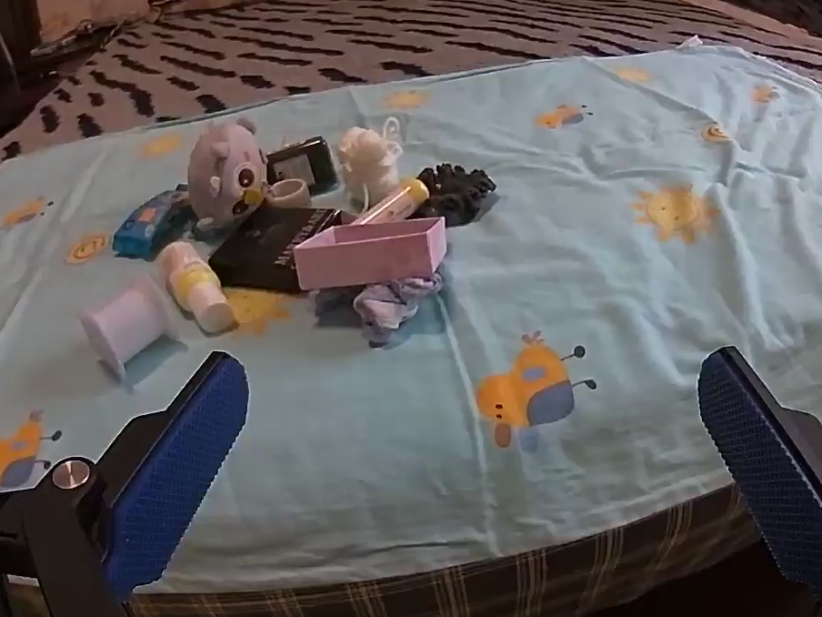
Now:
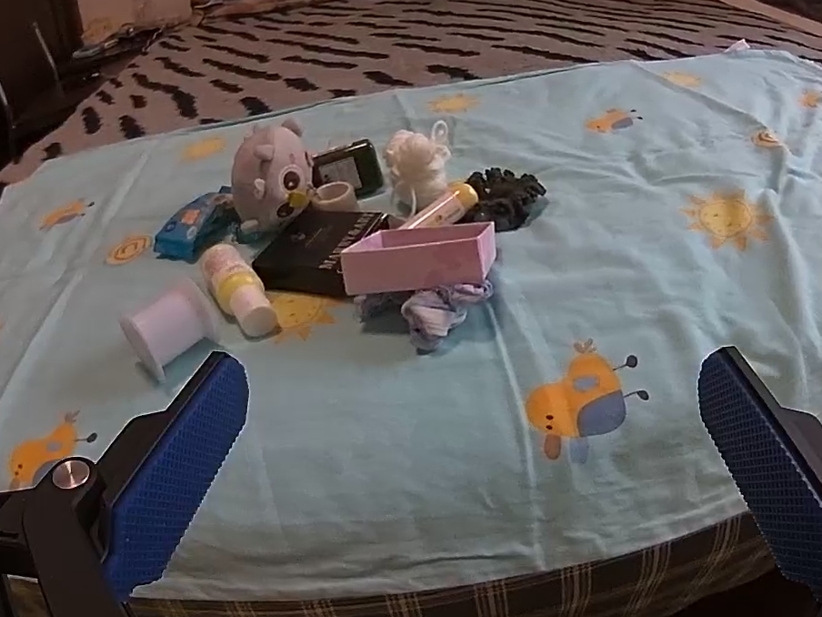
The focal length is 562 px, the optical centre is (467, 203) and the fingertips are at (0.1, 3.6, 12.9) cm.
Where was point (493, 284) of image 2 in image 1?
[443, 278]
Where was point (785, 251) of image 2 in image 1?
[732, 244]
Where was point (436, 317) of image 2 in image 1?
[388, 311]
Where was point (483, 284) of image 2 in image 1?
[432, 277]
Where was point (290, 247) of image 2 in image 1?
[245, 244]
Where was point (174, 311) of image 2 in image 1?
[133, 309]
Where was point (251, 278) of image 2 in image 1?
[207, 274]
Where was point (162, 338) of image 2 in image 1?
[122, 335]
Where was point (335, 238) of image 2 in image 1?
[289, 235]
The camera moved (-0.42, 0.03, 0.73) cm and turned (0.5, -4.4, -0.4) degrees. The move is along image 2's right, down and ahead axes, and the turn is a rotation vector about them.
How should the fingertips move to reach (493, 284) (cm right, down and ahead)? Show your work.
Same point in image 1: (443, 278)
Lens distortion: small
Without the rotation = (443, 278) rotated by (-0.5, 4.4, 0.4) degrees = (486, 283)
Disparity in x = 486 - 493 = -7 px, too small to triangulate
Depth ≈ 32.9 cm
Right of the camera = (x - centre x) × depth / focal length = (493 - 467) × 32.9 / 562 = 1.5 cm
Down from the camera = (y - centre y) × depth / focal length = (284 - 203) × 32.9 / 562 = 4.7 cm
Offset = (right, down, depth) - fingertips = (1.5, 4.7, 32.9) - (0.1, 3.6, 12.9) = (1.4, 1.1, 20.0) cm
Would the fingertips close on that exact spot? no
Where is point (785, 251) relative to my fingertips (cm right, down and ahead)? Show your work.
Same point in image 1: (732, 244)
Lens distortion: too large to triangulate
Depth ≈ 31.1 cm
Right of the camera ≈ 20.0 cm
Down from the camera ≈ 3.0 cm
Offset = (right, down, depth) - fingertips = (20.0, 3.0, 31.1) - (0.1, 3.6, 12.9) = (19.9, -0.6, 18.2) cm
Would the fingertips close on that exact spot? no
